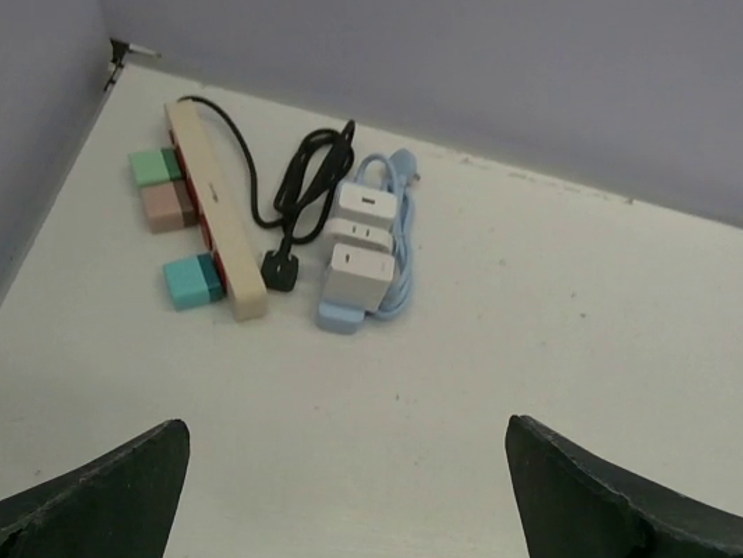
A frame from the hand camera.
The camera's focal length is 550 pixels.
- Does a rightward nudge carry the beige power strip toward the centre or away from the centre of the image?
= toward the centre
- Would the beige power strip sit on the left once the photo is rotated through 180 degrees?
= no
